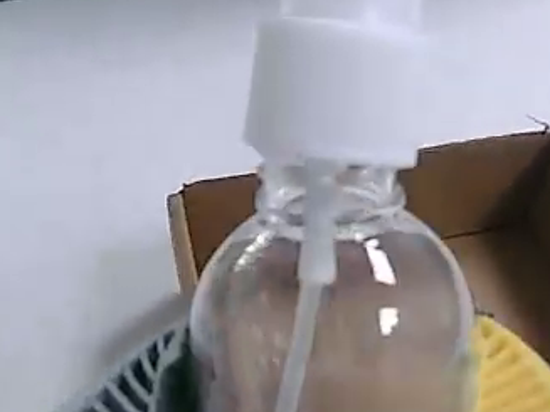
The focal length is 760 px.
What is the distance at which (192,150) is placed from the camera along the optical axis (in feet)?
1.105

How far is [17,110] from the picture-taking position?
0.344 metres

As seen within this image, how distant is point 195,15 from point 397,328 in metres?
0.325

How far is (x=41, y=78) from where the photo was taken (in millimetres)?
358

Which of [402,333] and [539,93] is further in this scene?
[539,93]

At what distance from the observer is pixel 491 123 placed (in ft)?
1.118

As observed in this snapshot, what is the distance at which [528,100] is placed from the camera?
35.0 centimetres

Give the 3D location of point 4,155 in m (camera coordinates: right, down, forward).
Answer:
(-0.117, -0.022, 0.328)

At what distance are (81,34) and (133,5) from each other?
0.112 ft

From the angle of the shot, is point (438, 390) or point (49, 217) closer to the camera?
point (438, 390)

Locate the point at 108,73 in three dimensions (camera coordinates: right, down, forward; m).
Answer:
(-0.080, -0.064, 0.363)

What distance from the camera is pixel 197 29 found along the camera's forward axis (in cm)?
38.8

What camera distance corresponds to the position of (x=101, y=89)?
1.167ft

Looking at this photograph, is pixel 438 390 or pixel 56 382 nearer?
pixel 438 390

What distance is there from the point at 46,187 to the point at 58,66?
7.5cm

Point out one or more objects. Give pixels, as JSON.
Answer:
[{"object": "bottle", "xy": [322, 278]}]

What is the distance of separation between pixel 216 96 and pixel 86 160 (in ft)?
0.229

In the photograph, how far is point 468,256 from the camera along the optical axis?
298mm
